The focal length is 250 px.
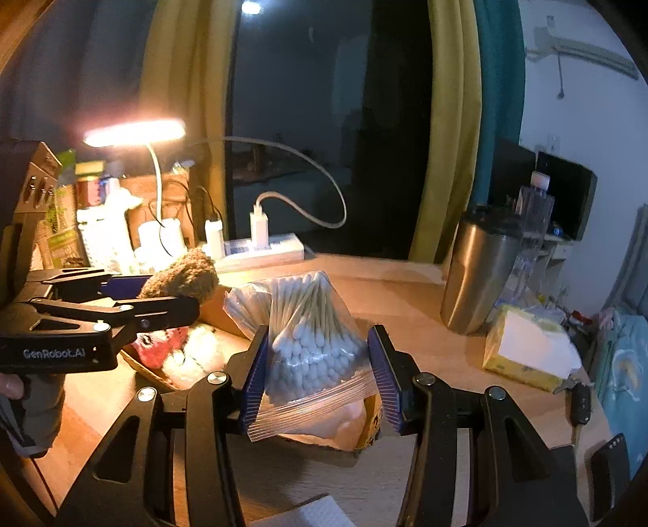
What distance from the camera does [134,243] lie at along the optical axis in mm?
432

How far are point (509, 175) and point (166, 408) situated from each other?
155.6 cm

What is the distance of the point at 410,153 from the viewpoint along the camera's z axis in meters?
0.786

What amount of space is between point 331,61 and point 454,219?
704 millimetres

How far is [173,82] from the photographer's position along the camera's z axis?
39.2 centimetres

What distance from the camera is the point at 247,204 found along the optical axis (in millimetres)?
688

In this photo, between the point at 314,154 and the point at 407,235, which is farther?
the point at 407,235

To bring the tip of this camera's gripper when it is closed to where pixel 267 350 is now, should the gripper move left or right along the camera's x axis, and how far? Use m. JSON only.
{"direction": "left", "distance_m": 0.026}

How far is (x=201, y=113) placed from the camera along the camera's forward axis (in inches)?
17.64

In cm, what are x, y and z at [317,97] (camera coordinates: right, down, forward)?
(-0.9, -52.1, 65.3)

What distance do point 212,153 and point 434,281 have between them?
0.535 m

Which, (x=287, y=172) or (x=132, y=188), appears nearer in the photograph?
(x=132, y=188)

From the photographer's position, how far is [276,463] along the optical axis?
6.22 inches

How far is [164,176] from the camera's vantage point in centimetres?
38.6

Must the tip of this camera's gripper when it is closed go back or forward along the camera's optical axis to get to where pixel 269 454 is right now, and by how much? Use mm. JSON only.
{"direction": "forward", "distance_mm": 37}

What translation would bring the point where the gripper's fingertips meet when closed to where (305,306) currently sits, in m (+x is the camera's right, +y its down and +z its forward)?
(-0.009, -0.015, 0.000)

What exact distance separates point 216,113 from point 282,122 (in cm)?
26.5

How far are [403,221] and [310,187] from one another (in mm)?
391

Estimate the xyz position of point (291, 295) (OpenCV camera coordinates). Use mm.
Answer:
(-16, 16, 134)

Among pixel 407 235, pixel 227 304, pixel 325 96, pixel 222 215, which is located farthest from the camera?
pixel 407 235

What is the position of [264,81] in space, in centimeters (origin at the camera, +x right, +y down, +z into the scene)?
(-16.6, -54.5, 58.0)

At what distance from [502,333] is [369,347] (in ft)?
0.721

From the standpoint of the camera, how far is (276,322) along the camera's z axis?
12.4 cm

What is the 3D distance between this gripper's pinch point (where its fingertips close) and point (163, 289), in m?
0.101

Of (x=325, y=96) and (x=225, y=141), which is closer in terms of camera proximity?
(x=225, y=141)

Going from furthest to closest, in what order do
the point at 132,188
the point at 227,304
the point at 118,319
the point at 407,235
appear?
1. the point at 407,235
2. the point at 132,188
3. the point at 227,304
4. the point at 118,319

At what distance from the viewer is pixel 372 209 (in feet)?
2.827
